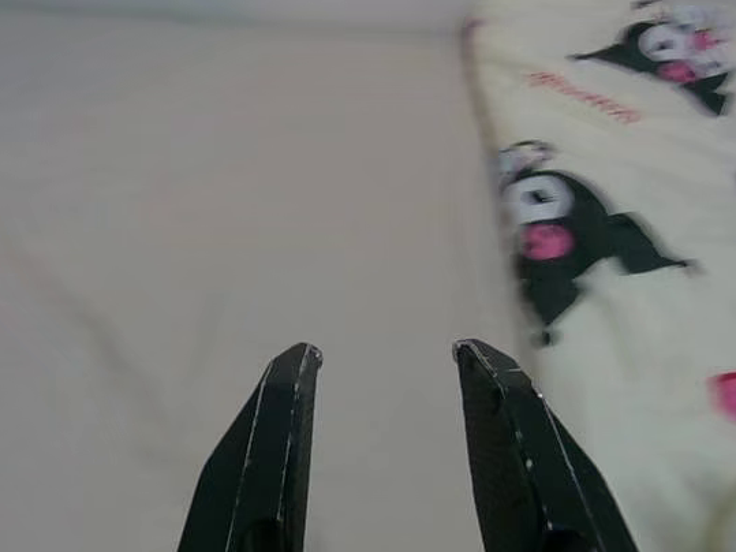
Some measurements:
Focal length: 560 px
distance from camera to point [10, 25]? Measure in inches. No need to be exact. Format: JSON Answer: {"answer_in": 33}
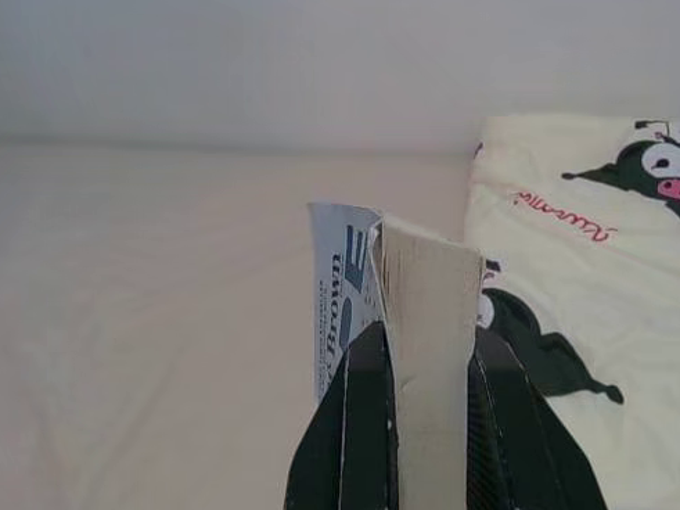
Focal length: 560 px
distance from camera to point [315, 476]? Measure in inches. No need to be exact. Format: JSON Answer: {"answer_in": 3}
